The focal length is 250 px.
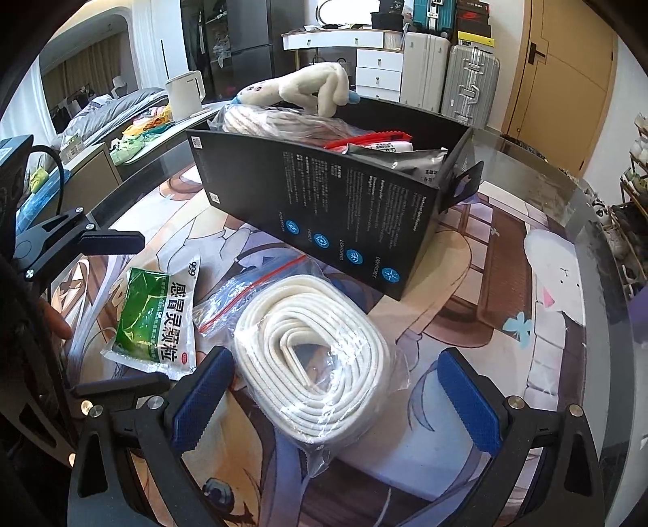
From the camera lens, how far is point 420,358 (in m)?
0.12

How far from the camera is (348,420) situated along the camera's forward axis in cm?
8.0

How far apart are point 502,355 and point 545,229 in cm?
16.9

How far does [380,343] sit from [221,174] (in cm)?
14.5

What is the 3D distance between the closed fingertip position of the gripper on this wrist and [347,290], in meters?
0.03

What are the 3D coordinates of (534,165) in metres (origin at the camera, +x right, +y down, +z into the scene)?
(0.393, -0.229, 0.335)

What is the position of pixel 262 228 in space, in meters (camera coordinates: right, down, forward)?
(-0.051, -0.036, 0.165)

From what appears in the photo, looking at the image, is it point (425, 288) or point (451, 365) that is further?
point (425, 288)

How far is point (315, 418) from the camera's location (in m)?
0.08

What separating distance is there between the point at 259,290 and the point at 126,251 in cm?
11.4

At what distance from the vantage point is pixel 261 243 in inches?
6.36

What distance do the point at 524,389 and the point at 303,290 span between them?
137mm

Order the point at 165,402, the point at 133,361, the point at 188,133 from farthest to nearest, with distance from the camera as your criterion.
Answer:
the point at 188,133 > the point at 133,361 > the point at 165,402

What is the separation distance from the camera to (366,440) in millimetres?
93

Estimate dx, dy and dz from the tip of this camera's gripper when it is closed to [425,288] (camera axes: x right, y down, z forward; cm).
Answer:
(5.2, -3.2, 1.2)

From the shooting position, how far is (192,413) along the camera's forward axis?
2.63 inches

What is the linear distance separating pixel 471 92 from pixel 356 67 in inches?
33.01

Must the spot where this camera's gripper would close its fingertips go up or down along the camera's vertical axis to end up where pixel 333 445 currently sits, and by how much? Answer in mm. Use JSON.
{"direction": "down", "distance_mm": 28}

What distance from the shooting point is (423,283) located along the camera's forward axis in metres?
0.14

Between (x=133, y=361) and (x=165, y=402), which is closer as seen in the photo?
(x=165, y=402)

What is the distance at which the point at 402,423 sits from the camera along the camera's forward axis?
0.319ft

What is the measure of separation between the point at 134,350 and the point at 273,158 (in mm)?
129

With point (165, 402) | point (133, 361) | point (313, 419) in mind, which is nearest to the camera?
point (165, 402)

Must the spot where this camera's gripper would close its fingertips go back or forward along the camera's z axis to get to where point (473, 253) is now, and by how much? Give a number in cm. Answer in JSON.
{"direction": "forward", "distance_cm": 2.9}

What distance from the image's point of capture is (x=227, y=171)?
0.14 metres

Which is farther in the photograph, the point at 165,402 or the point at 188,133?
the point at 188,133

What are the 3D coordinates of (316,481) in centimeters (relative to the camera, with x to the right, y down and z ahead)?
(-0.9, 8.6, 8.1)
